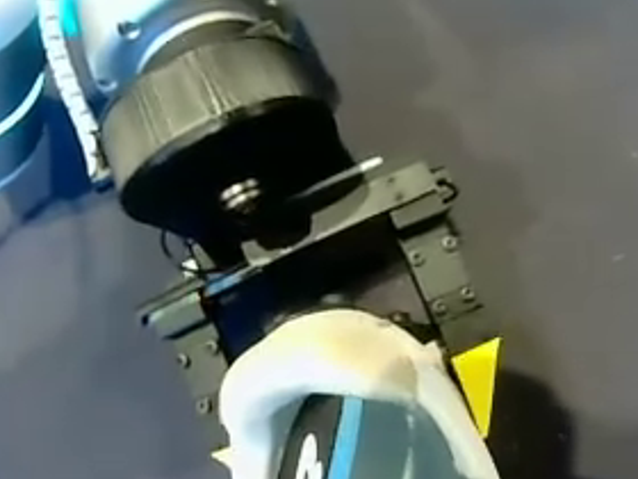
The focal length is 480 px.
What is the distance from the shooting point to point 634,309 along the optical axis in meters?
0.191

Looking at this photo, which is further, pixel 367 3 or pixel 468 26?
pixel 367 3

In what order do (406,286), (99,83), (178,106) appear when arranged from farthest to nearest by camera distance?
1. (406,286)
2. (99,83)
3. (178,106)

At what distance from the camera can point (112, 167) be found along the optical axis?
0.127 meters

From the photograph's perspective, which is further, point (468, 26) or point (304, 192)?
point (468, 26)

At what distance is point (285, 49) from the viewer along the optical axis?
0.130 metres

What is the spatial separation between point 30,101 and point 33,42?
0.166ft

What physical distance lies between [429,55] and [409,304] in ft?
0.483

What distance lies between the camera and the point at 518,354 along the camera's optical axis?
0.201 metres

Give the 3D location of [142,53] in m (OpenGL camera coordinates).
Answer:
(-0.071, 0.082, -0.182)

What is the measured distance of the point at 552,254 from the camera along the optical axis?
210mm

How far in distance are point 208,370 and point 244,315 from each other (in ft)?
0.097

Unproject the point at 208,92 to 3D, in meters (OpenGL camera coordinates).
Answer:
(-0.027, 0.038, -0.116)

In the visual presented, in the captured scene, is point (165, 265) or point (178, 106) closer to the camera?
point (178, 106)

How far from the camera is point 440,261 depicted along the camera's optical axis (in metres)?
0.179

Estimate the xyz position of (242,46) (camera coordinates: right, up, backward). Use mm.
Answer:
(-19, 53, -121)

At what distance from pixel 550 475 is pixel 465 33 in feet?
0.800

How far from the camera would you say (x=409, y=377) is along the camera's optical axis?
0.401ft

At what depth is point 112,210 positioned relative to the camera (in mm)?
299

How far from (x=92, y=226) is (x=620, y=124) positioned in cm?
32.7

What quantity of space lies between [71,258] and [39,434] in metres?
0.124

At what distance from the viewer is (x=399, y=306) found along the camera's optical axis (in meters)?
0.224

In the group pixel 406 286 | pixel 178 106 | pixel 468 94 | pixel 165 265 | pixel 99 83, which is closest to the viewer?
pixel 178 106
